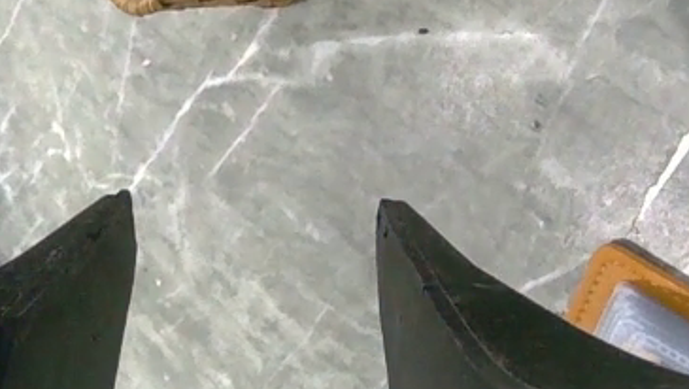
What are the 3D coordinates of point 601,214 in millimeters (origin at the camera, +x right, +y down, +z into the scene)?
(65, 5, 217)

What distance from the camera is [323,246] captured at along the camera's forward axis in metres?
0.29

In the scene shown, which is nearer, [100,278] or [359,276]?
[100,278]

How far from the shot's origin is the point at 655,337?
20.1cm

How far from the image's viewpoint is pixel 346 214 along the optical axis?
28.1 cm

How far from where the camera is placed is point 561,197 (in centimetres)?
22.4

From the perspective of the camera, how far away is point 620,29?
203mm

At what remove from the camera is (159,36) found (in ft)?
1.12

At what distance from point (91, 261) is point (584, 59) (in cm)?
14.5

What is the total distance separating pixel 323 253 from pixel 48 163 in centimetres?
21.0

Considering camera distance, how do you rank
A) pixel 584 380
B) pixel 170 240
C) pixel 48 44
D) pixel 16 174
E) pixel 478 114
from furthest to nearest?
pixel 16 174
pixel 48 44
pixel 170 240
pixel 478 114
pixel 584 380

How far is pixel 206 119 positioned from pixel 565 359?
26.3cm

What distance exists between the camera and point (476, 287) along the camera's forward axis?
3.95 inches

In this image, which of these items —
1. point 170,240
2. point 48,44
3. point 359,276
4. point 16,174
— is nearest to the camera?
point 359,276

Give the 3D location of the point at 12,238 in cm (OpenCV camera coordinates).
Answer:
(-20.0, 2.7, 48.3)

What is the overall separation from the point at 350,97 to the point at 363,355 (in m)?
0.09

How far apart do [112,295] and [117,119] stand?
0.27 meters

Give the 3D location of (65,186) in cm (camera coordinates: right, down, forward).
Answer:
(-14.8, -0.5, 42.4)

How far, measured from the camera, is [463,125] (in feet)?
0.79

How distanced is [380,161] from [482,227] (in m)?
0.04

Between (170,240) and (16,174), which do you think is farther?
(16,174)

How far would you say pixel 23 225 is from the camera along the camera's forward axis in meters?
0.47

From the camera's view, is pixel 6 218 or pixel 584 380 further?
pixel 6 218
